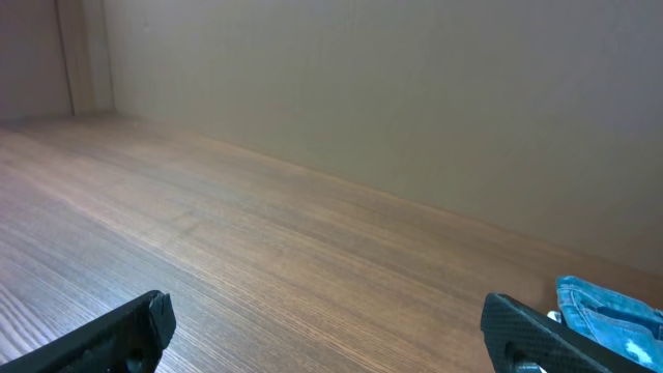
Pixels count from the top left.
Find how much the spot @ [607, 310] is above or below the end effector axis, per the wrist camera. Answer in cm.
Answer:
You need 19.8 cm down.
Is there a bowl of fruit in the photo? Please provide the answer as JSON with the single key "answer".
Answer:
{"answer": "no"}
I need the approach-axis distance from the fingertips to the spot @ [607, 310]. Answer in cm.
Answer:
Looks like 19.9 cm.
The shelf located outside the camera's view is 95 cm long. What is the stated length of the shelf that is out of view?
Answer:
95 cm
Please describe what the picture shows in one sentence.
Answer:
The picture shows two dark gripper fingers above a brown wood-grain surface bordered by a plain, pale wall, with a blue denim-like item partly visible at the lower right.
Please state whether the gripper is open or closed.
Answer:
The gripper is open.
